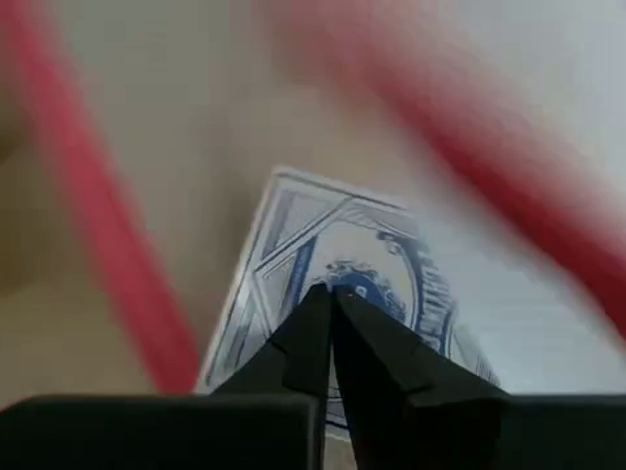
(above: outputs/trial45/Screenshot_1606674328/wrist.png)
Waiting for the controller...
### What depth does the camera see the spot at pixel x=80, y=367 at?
I'd estimate 10.3 cm.

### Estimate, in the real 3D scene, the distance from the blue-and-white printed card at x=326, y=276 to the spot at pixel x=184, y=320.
I'd say 3.9 cm.

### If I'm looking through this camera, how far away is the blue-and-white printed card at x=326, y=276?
That's 10.9 cm.

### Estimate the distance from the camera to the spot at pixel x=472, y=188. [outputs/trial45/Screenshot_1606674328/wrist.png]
It's about 12.9 cm away.

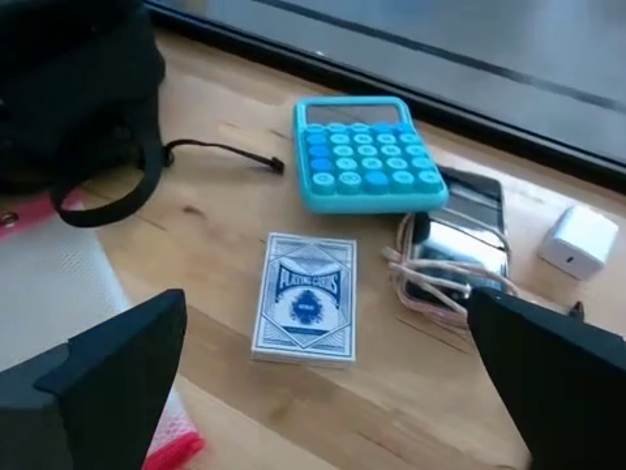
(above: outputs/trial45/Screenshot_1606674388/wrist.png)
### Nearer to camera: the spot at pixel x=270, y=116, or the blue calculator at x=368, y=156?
The blue calculator at x=368, y=156 is nearer.

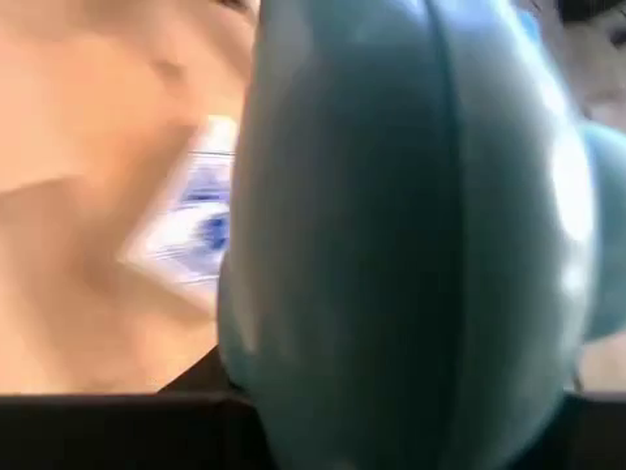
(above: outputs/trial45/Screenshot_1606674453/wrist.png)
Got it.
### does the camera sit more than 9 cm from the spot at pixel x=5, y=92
yep

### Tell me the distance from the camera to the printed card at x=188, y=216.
Maybe 21.3 cm.

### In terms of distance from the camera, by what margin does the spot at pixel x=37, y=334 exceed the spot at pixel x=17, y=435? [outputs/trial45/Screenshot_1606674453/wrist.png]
14.5 cm behind.

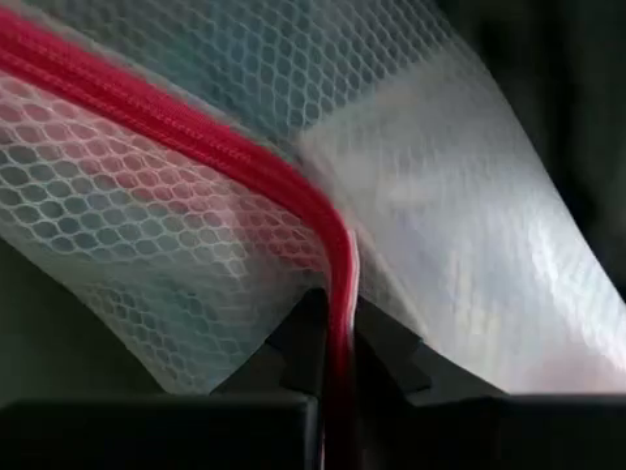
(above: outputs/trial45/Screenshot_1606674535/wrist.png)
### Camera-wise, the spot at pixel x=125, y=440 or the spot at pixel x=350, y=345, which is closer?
Going with the spot at pixel x=125, y=440.

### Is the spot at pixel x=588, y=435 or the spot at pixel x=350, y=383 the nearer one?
The spot at pixel x=588, y=435 is in front.

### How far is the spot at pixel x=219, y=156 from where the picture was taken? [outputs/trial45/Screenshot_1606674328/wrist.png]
About 12.2 cm.

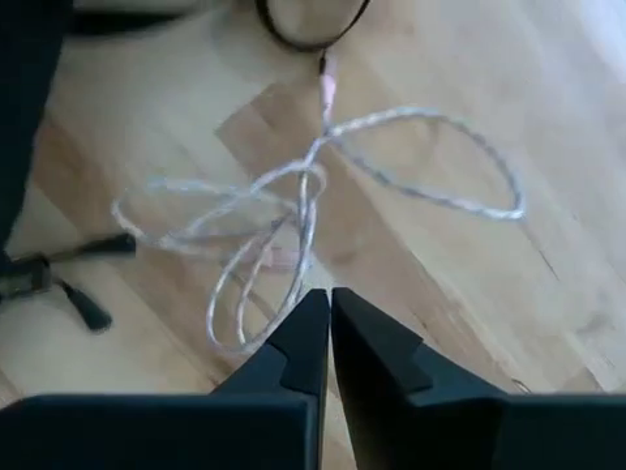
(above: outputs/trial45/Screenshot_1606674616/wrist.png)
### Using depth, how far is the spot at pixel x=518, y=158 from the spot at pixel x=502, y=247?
Best guess: 5.3 cm.

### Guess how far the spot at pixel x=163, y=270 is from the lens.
Roughly 22.5 cm from the viewpoint.

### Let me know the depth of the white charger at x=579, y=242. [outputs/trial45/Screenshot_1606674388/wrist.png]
Somewhere near 32.2 cm.

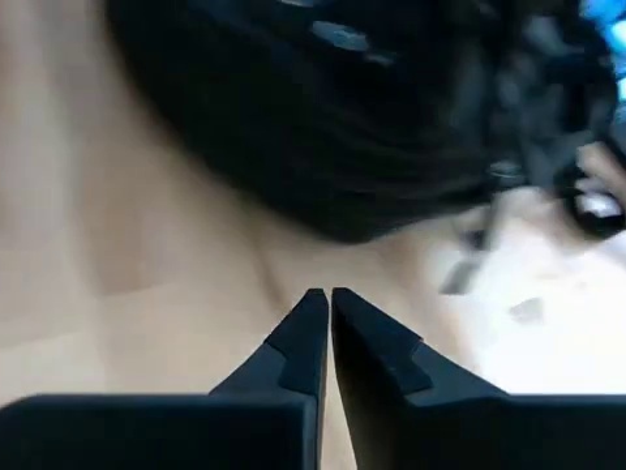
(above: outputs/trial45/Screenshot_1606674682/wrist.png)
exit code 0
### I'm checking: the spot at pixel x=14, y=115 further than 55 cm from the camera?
nope

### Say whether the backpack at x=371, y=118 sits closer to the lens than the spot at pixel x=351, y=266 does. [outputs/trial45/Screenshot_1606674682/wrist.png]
yep

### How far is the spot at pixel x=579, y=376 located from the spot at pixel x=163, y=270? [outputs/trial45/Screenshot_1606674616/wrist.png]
Estimated: 26.4 cm.

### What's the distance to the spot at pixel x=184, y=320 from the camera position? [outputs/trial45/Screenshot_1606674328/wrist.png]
The depth is 11.0 cm.

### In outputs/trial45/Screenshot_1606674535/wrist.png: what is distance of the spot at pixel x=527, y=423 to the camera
Its depth is about 3.5 cm.

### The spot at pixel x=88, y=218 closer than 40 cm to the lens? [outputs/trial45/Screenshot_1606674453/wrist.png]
yep

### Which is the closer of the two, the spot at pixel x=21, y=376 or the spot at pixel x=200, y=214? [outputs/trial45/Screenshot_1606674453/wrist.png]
The spot at pixel x=21, y=376 is closer.

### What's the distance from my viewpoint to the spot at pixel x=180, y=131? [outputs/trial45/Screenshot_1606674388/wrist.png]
Its depth is about 39.4 cm.

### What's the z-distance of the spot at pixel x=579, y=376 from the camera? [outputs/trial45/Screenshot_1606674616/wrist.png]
About 27.3 cm from the camera.

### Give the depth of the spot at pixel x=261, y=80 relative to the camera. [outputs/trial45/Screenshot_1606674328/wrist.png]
Maybe 13.0 cm.

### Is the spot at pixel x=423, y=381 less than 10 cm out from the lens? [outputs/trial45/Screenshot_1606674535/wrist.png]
yep

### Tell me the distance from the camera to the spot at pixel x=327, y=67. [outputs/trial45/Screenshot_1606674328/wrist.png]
The camera is 13.3 cm from the spot at pixel x=327, y=67.

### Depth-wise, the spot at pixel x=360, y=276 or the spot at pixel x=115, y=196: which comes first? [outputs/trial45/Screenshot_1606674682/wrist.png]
Looks like the spot at pixel x=115, y=196.

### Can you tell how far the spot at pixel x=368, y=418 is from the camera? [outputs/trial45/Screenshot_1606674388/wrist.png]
The depth is 26.4 cm.

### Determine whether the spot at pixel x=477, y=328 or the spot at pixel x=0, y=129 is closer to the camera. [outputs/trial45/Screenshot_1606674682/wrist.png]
The spot at pixel x=0, y=129, it seems.

